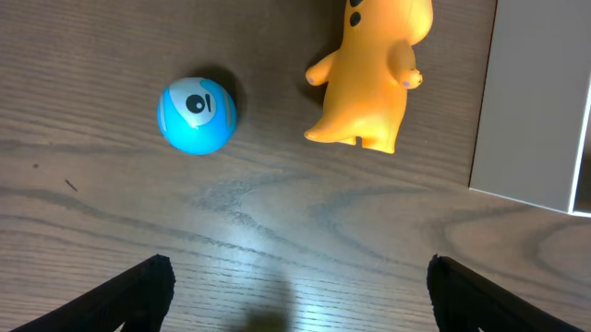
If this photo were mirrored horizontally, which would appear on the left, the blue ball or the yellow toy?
the yellow toy

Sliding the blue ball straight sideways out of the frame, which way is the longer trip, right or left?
right

